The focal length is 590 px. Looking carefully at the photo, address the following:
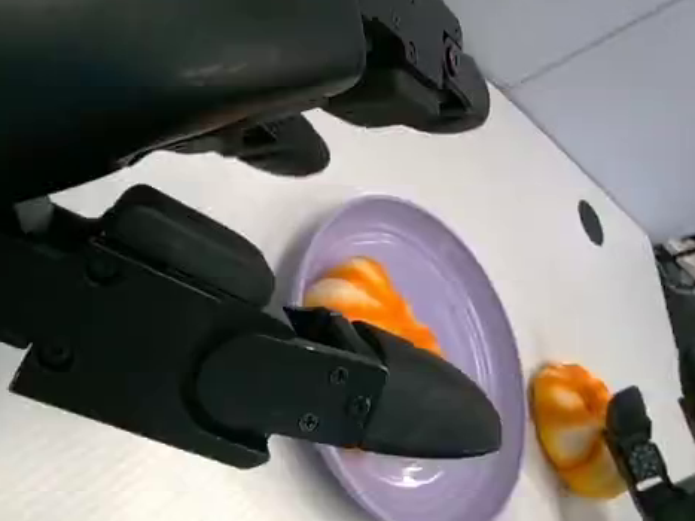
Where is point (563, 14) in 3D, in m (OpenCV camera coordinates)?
(0.192, -0.221, 0.503)

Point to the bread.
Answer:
[357, 296]

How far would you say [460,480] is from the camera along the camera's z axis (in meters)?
0.351

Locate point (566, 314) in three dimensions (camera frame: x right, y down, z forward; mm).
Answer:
(200, 50, 531)

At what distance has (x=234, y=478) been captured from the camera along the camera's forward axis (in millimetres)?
265

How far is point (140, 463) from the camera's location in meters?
0.241

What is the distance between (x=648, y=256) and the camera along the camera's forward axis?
2.434 ft

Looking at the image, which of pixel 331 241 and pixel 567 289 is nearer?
pixel 331 241

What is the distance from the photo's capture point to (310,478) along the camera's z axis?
293mm

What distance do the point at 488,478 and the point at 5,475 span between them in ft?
0.854

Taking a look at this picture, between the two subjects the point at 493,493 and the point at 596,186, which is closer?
the point at 493,493

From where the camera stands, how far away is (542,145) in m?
0.624

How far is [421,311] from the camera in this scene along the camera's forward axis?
0.385m

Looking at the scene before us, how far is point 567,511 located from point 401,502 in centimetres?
19.2

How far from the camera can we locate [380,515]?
28.5 cm

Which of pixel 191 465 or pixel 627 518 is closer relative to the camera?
pixel 191 465

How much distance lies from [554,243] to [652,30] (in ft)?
0.698

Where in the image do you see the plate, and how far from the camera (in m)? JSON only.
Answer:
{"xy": [476, 319], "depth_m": 0.414}

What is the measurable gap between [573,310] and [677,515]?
0.225 meters
